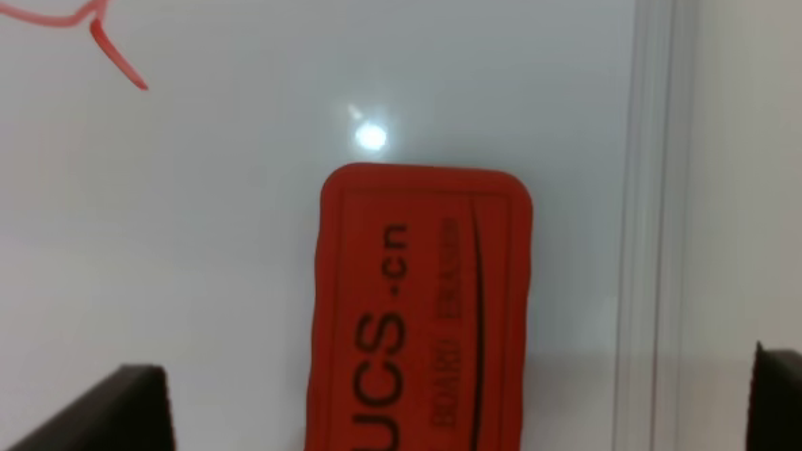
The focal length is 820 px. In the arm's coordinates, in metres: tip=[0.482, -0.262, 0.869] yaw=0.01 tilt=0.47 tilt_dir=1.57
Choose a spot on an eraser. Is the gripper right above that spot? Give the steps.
Eraser: pixel (421, 325)
Where the gripper would land: (431, 328)
Gap right in the picture ≈ -0.003 m
Gap up in the picture ≈ 0.000 m
Picture right, in the arm's axes = (cos(yaw), sin(yaw)) = (cos(0.01), sin(0.01)) = (1.000, 0.010)
Picture up, in the arm's axes = (-sin(yaw), cos(yaw)) = (-0.010, 1.000)
Move = gap right * picture right + gap up * picture up = -0.003 * (1.000, 0.010) + 0.000 * (-0.010, 1.000) = (-0.003, 0.000) m
Goal = tip + move = (0.482, -0.262) + (-0.003, 0.000) = (0.479, -0.262) m
Distance to move = sqrt((-0.003)^2 + 0.000^2) = 0.003 m
Lined up (within 0.02 m)? 0.003 < 0.02, so yes
